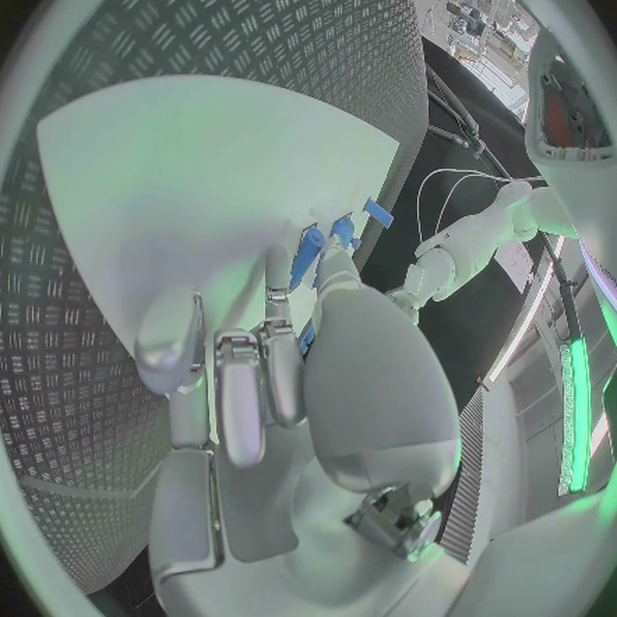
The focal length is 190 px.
Question: Please verify whether the lens is less than 460mm from the point at <425, 210>. Reply YES or NO.
Answer: NO

Question: Now determine: the point at <275, 152> or the point at <394, 113>, which is farther from the camera?
Answer: the point at <394, 113>

Question: Please report the distance between the lens and the point at <159, 420>. (in millimetres)
Answer: 109mm

Question: Give me the depth of the point at <394, 168>. (in millimetres)
Answer: 324mm

